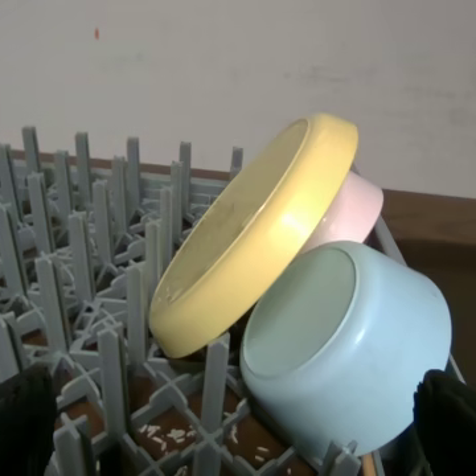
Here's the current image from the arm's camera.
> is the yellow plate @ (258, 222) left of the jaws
No.
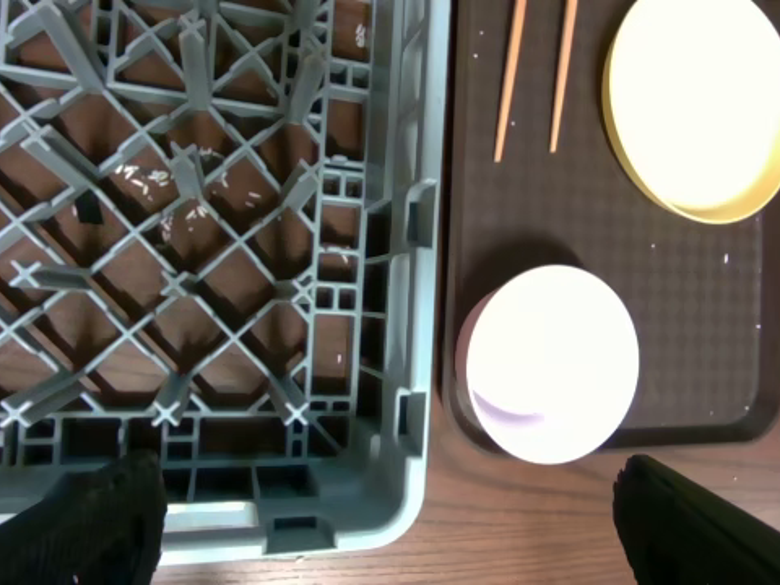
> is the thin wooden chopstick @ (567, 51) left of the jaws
No.
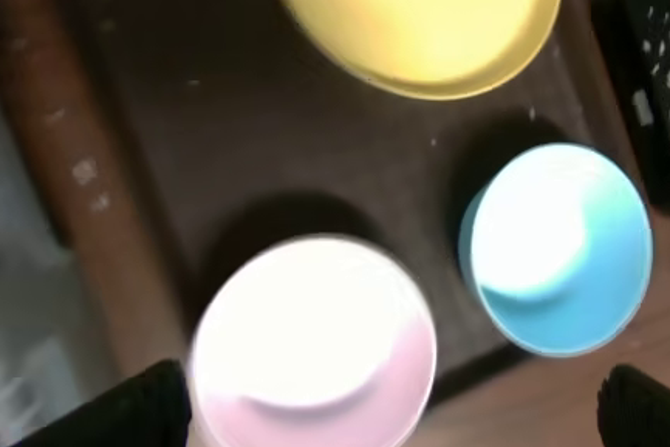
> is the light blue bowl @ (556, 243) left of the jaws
No.
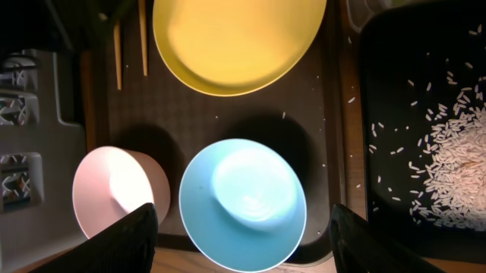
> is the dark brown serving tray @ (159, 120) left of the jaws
Yes.
